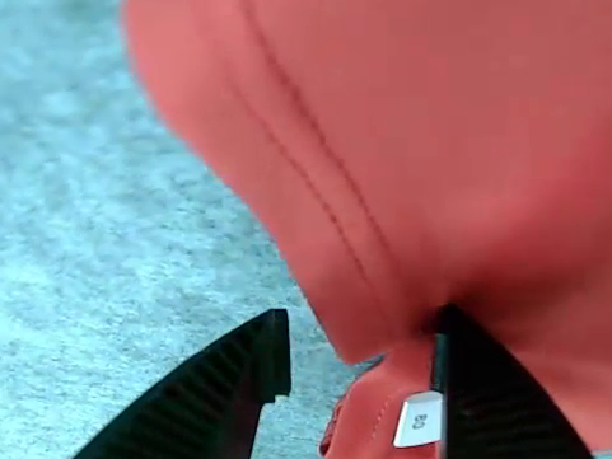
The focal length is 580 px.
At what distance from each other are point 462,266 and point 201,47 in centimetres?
6.0

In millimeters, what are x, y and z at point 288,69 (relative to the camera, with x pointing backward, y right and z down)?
(-86, -3, -24)

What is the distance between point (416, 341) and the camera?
12.4cm

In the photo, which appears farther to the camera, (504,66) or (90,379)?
(90,379)

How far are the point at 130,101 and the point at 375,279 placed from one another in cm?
5.5

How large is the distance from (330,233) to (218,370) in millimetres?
32

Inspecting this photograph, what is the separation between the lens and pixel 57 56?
90mm

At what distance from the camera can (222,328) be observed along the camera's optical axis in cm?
13.8

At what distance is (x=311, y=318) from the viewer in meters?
0.131

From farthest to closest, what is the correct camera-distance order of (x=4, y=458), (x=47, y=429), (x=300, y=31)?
(x=4, y=458) > (x=47, y=429) > (x=300, y=31)

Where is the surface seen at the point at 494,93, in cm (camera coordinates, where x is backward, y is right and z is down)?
(-8.5, 2.8, -2.0)

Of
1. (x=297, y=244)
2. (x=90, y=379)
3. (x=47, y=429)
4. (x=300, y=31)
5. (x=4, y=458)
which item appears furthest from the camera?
(x=4, y=458)

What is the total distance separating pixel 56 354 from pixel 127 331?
0.027 m

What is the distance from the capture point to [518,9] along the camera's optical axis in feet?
0.252

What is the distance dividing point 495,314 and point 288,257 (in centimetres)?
4.3

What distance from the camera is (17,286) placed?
0.446ft

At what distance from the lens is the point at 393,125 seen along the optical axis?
0.295ft

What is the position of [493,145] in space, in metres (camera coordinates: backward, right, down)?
(-0.090, 0.029, -0.013)

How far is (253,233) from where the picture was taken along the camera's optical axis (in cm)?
11.3

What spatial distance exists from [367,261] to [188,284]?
4.2 centimetres

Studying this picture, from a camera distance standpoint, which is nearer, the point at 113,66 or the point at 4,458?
the point at 113,66

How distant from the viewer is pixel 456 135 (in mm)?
90

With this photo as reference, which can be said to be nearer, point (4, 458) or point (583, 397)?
point (583, 397)
